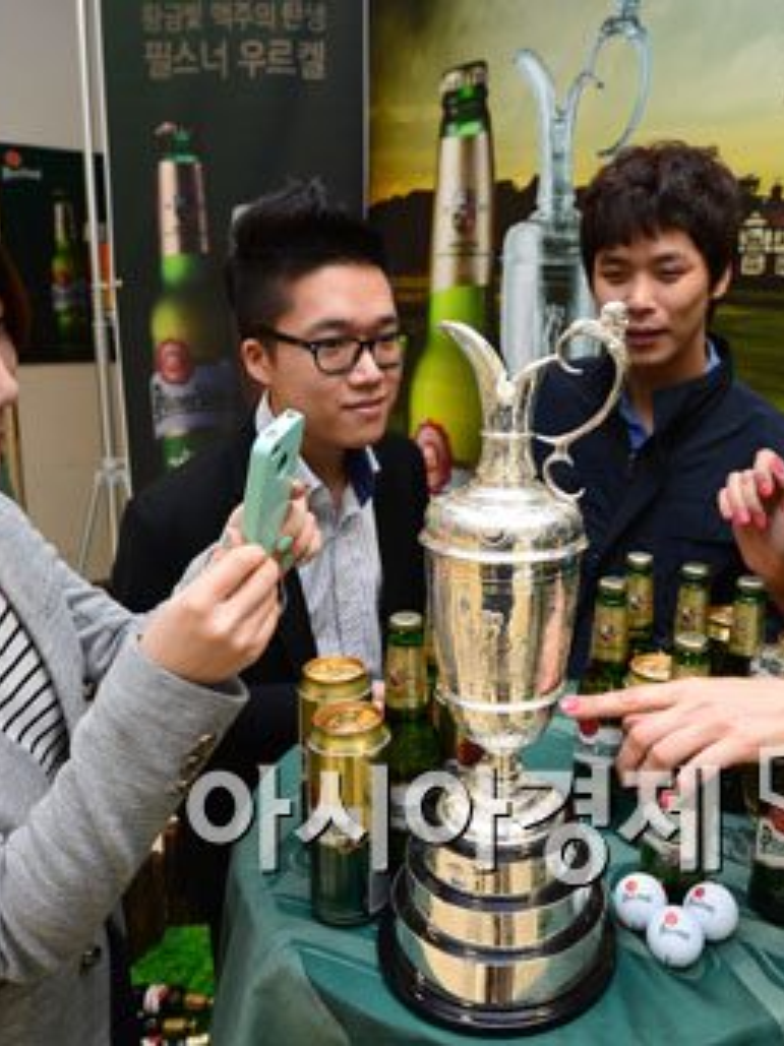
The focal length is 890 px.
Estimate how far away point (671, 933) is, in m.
0.910
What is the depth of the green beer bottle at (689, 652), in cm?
104.9
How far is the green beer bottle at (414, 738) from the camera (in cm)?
105.7
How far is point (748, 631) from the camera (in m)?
1.139
